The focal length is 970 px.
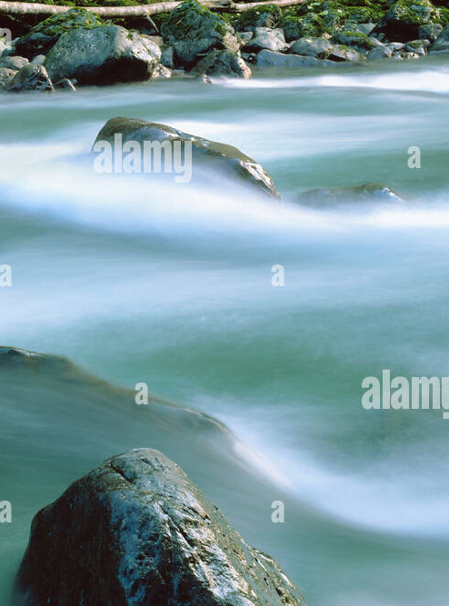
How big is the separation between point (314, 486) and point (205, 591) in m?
1.32

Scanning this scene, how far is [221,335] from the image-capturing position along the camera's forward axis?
4.29 metres

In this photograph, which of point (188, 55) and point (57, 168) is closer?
point (57, 168)

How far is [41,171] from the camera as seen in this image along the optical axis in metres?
7.19

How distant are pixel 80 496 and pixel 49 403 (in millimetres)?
1253

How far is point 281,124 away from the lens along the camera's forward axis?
974 cm

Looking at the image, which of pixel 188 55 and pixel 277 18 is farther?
pixel 277 18

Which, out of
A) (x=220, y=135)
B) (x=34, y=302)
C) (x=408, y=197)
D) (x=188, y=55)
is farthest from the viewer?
(x=188, y=55)

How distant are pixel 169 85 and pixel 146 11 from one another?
3.11 m

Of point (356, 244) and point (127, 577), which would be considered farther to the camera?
point (356, 244)

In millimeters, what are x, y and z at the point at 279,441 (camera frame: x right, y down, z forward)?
(186, 474, 3472)

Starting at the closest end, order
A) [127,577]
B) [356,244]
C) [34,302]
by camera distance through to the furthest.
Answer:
[127,577] → [34,302] → [356,244]

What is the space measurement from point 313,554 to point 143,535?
86cm

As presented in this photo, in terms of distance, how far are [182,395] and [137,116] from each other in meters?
6.61

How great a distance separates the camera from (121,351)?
4.19m

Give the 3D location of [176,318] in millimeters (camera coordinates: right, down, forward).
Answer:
(-220, 68, 4467)

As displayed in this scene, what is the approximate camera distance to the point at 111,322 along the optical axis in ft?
14.6

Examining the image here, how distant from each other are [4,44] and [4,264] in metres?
8.26

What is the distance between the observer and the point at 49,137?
8685mm

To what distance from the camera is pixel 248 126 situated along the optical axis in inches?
379

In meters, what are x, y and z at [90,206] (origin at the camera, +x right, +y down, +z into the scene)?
(-0.90, -0.65, 6.47)

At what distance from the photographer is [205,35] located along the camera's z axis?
12637mm

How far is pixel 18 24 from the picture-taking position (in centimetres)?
1343
